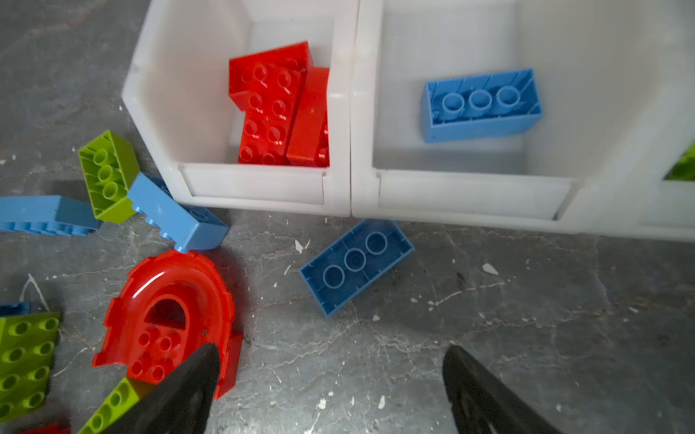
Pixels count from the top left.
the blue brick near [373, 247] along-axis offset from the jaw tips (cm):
6.4
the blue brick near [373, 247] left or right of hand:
right
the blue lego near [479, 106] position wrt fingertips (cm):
9.4 right, 7.7 up, 10.3 forward
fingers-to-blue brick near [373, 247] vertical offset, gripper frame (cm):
0.4 up
